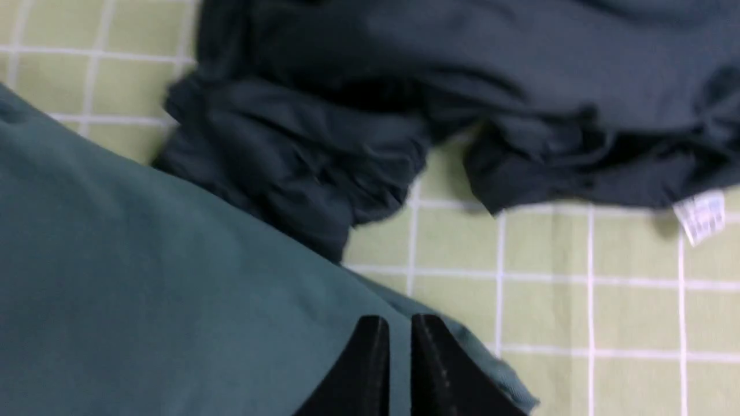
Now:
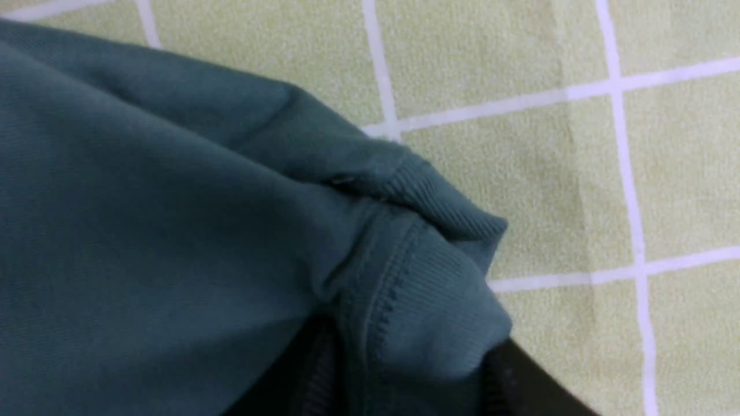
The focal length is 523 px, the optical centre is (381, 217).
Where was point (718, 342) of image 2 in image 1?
out of view
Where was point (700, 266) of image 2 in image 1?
out of view
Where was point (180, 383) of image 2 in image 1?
out of view
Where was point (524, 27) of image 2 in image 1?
[561, 314]
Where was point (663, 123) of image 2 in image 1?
[615, 369]
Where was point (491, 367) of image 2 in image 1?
on the gripper
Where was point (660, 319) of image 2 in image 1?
out of view
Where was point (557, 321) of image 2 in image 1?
out of view
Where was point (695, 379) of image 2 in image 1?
out of view
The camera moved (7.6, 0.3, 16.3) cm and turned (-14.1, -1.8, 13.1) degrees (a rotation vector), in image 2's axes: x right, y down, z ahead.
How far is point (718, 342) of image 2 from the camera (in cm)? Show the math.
Same point in image 1: out of view, so can't triangulate
Depth: about 13.0 cm
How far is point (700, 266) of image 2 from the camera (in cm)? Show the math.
Same point in image 1: out of view, so can't triangulate
Depth: about 12.8 cm
